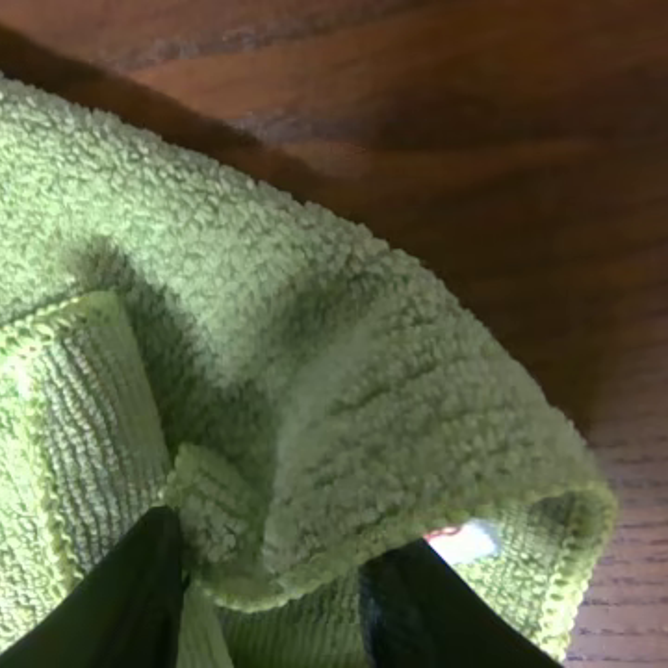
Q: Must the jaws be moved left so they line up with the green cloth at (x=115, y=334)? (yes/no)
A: Yes
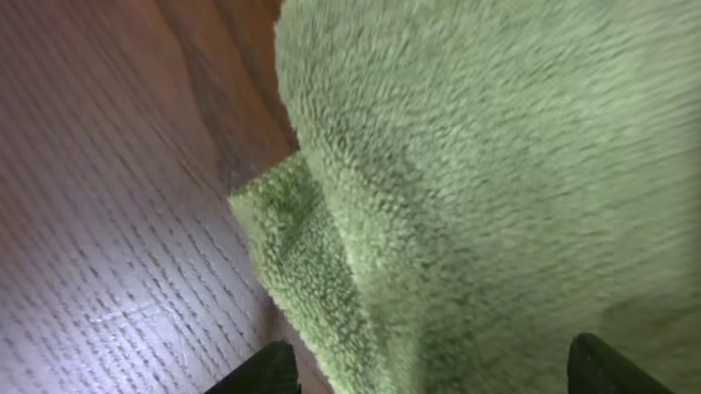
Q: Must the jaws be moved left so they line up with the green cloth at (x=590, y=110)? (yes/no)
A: No
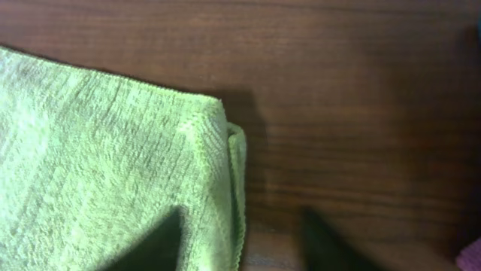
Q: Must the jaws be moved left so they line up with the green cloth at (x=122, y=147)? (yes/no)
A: Yes
